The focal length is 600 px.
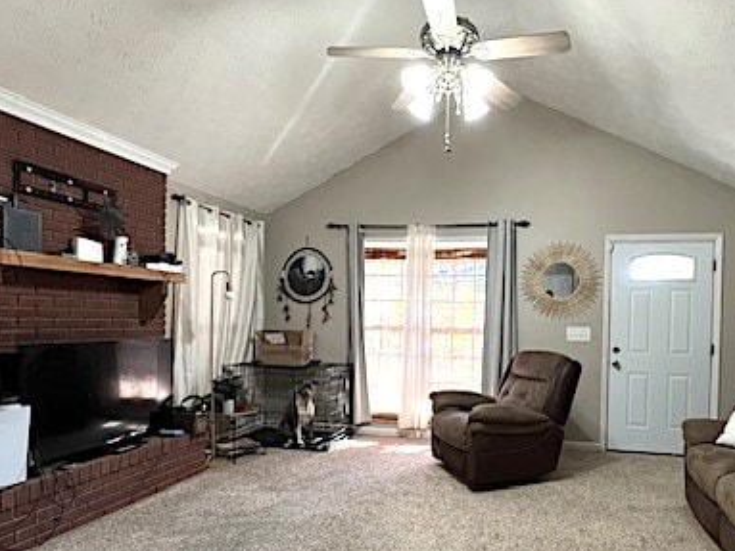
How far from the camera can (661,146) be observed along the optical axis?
5271 millimetres

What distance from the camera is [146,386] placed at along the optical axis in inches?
180

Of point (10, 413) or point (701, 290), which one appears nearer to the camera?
point (10, 413)

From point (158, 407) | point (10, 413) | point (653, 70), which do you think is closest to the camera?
point (10, 413)

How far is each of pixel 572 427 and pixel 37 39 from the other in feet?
16.3

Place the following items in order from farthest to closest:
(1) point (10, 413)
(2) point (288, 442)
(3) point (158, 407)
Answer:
(2) point (288, 442), (3) point (158, 407), (1) point (10, 413)

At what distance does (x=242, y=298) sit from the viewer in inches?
243

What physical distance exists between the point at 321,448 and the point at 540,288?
2.57 metres

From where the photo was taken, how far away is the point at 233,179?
5788 mm

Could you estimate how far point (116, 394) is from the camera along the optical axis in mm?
4265

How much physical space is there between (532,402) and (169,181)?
3.53 m

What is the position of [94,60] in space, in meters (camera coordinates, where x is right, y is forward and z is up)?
(-1.48, 3.71, 1.17)

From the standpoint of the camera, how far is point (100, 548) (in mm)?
3257

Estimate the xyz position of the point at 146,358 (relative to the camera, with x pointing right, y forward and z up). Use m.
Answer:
(-1.58, 4.59, -0.62)

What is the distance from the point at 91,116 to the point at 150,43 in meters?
0.75

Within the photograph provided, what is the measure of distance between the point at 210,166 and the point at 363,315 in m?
2.04

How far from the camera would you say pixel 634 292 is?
544 cm

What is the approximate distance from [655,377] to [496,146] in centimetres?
270

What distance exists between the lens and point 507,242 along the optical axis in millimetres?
5793

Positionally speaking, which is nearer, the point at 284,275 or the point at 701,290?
the point at 701,290

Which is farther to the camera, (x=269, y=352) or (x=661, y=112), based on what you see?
(x=269, y=352)

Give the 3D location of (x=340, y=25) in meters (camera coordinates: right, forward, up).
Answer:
(-0.15, 4.24, 1.64)

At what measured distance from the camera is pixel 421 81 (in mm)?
3152
